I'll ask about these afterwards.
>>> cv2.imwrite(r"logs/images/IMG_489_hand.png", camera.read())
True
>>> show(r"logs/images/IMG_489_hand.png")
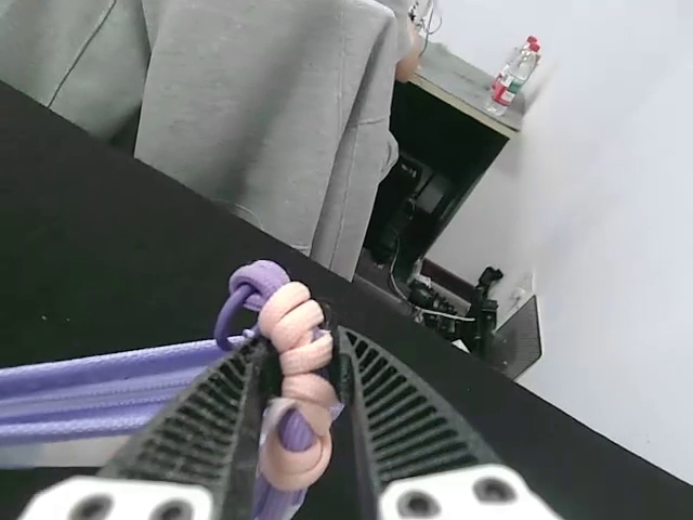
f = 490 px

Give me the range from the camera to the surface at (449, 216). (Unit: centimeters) 161.9 cm
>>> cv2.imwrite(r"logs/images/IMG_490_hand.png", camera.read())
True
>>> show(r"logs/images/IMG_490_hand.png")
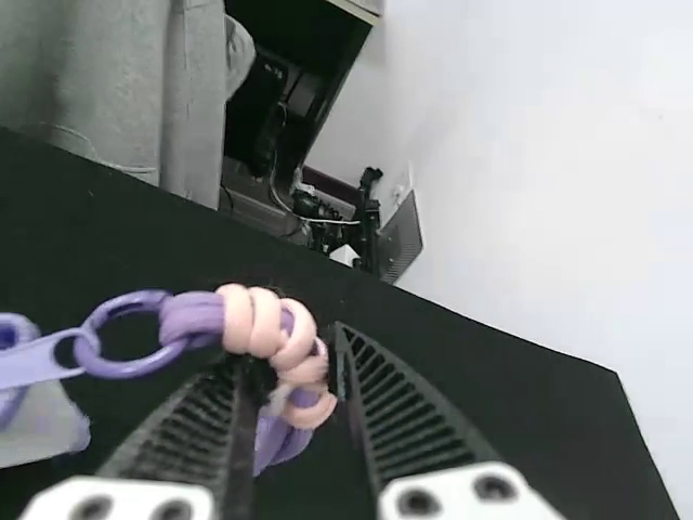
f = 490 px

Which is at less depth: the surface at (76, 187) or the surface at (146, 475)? the surface at (146, 475)
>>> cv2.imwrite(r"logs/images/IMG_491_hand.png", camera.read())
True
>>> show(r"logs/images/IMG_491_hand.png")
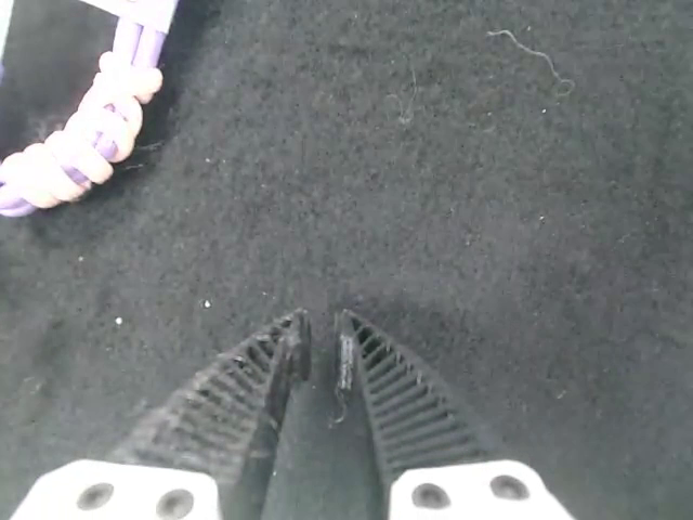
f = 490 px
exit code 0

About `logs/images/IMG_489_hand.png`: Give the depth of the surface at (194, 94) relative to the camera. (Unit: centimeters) 63.7 cm
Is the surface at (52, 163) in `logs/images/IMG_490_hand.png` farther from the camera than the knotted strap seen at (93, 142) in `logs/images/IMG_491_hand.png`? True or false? true
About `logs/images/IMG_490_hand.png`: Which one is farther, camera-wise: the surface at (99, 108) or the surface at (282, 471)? the surface at (99, 108)
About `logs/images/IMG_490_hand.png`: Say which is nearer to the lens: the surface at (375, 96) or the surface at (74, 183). the surface at (74, 183)
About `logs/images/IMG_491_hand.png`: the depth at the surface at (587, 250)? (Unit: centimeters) 15.1 cm
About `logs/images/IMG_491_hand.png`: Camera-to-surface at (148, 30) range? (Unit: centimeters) 14.9 cm
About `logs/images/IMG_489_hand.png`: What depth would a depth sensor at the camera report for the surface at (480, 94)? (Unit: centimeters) 148.7 cm
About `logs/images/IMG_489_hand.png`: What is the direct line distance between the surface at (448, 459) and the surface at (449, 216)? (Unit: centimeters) 157.8 cm
